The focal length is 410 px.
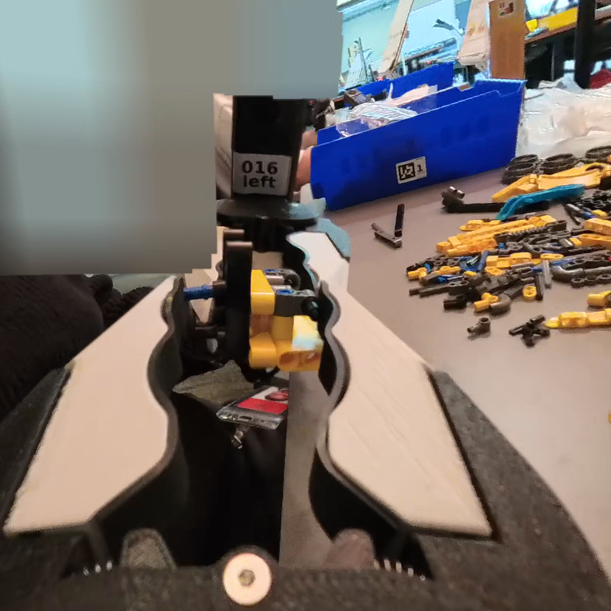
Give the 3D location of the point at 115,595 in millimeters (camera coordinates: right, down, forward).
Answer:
(-24, 36, 46)

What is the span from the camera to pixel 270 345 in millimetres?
140

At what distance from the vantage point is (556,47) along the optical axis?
3.973 m

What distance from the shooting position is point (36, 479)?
0.062 meters

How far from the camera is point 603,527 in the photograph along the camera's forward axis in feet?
0.559

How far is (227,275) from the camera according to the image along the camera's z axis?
13.5cm

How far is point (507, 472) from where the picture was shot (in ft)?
0.243

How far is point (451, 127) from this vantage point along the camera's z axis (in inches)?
23.25

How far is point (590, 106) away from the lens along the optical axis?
578mm

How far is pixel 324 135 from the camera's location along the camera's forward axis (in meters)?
0.780

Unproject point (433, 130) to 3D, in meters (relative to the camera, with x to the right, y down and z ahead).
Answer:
(0.168, -0.238, 0.593)

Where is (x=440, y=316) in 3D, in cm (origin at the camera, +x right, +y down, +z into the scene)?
(9.9, 1.0, 32.6)
